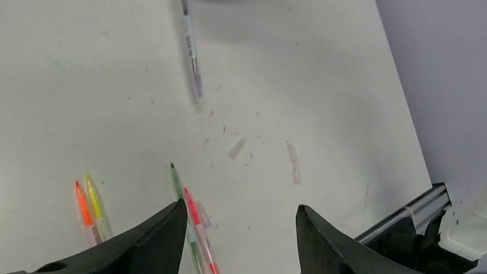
Does a tool sliding straight from the green pen @ (195,260) to the yellow pen @ (100,219) move toward the image's right edge?
no
Which word wrongly describes where the green pen @ (195,260) is relative to the yellow pen @ (100,219), left or right?
left
